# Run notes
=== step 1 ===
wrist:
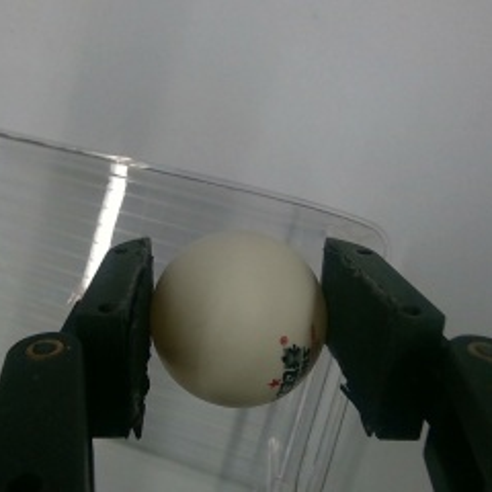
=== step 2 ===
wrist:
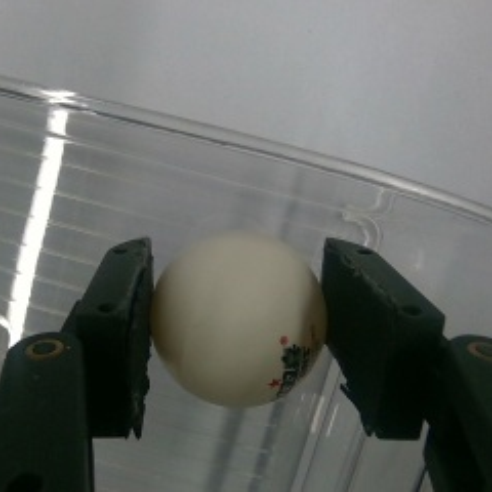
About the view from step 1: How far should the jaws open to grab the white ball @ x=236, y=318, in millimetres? Approximately 33 millimetres.
